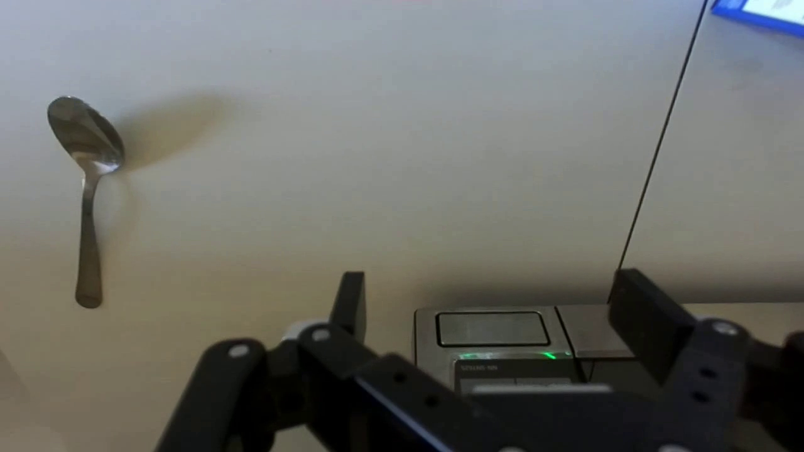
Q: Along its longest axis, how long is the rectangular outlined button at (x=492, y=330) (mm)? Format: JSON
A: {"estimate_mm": 65}
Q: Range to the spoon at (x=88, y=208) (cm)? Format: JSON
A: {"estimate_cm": 28.7}
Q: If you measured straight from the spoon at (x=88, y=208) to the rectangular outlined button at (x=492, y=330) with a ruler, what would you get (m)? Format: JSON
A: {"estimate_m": 0.260}
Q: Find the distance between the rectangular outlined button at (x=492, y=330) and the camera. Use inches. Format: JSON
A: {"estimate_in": 10.9}
